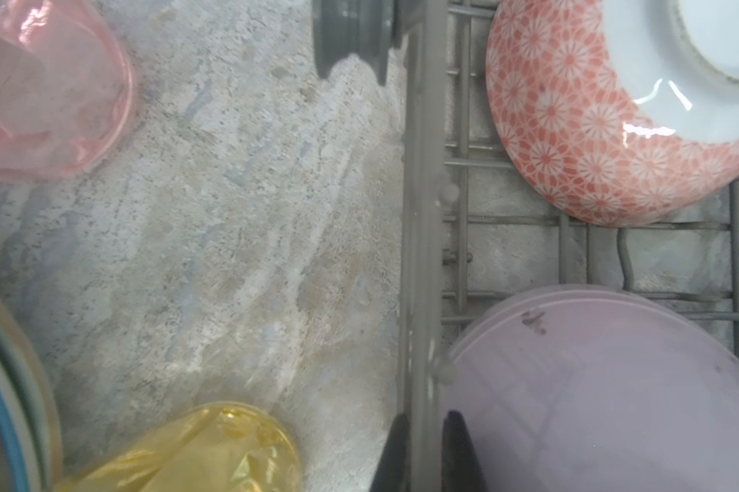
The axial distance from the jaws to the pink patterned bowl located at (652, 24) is 0.066m.
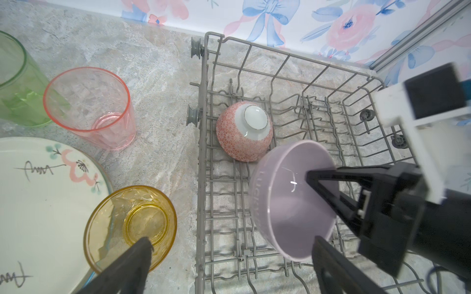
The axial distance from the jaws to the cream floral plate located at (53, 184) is 0.109m.
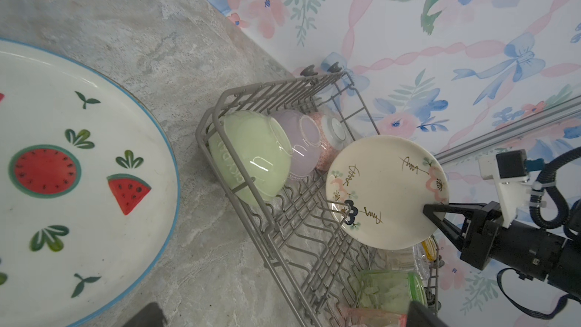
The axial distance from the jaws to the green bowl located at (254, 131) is 0.195m.
